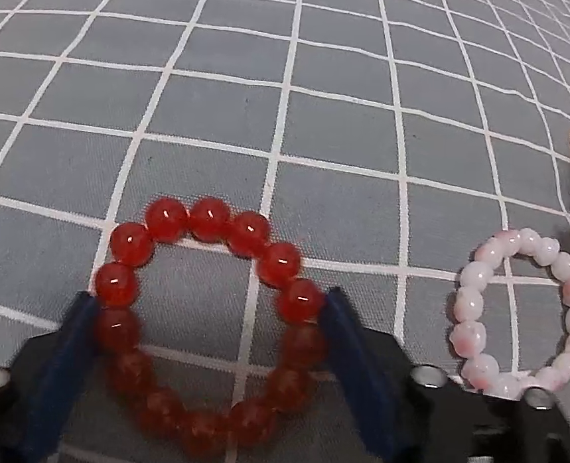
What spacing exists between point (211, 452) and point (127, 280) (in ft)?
0.179

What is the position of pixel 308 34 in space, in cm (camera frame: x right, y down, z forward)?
(1.4, -9.5, 18.3)

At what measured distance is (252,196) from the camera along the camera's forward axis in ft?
0.446

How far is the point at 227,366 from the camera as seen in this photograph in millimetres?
111

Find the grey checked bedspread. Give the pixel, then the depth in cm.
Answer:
(279, 44), 17.6 cm

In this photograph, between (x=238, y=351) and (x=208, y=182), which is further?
(x=208, y=182)

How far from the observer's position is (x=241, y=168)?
140mm

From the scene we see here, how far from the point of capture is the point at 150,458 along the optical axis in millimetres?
96

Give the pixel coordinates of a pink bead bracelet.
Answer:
(521, 313)

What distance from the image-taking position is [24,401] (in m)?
0.063

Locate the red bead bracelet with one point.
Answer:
(210, 323)

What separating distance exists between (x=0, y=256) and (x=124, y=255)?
43 mm

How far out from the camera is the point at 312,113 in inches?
6.21

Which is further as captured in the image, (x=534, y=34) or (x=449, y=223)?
(x=534, y=34)

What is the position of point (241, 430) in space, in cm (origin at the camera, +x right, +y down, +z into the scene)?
(-1.0, 5.3, 10.0)

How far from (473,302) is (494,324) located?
0.75 inches

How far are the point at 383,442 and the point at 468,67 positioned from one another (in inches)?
7.93

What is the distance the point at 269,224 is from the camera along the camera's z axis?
128 mm

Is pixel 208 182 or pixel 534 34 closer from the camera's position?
pixel 208 182

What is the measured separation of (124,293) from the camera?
0.108 metres
